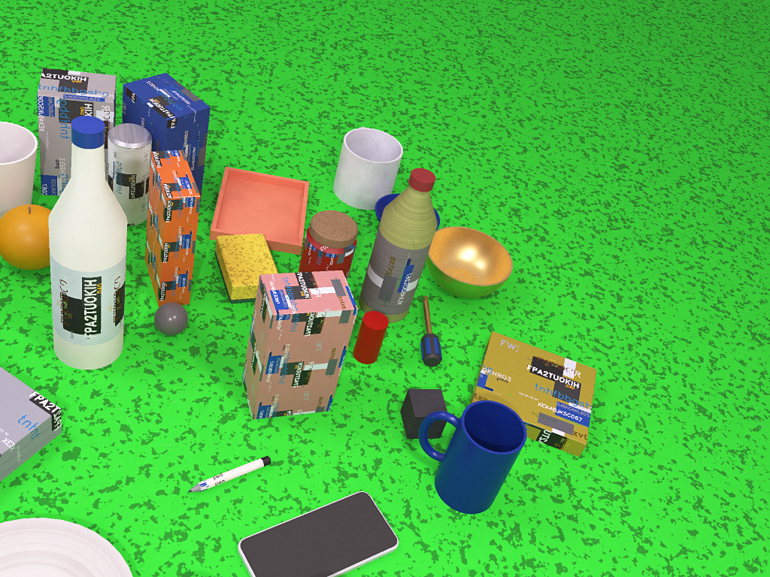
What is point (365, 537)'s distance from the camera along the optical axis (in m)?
0.896

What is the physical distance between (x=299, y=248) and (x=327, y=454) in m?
0.336

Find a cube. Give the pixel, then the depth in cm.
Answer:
[419,409], 99.5 cm

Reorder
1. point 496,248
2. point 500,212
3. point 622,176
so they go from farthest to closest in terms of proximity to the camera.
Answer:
point 622,176 > point 500,212 > point 496,248

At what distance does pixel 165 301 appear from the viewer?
3.523ft

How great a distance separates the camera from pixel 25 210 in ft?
3.417

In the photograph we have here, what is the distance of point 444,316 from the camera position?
118.1 centimetres

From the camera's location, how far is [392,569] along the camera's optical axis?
0.885m

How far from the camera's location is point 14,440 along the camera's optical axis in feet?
2.789

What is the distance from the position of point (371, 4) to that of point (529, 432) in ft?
3.724

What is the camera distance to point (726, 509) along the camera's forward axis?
1043 millimetres

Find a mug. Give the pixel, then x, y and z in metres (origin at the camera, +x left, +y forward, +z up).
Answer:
[471, 463], at (-0.089, 0.903, -0.181)

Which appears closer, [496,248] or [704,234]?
[496,248]

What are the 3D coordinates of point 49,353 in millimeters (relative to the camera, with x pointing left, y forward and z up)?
(379, 988, -74)

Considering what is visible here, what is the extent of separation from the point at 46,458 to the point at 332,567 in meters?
0.312

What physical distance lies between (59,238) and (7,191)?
0.838 ft

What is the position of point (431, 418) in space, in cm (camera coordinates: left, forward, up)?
(-4.9, 93.6, -13.9)

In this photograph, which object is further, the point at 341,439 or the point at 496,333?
the point at 496,333

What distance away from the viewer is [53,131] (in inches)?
43.99
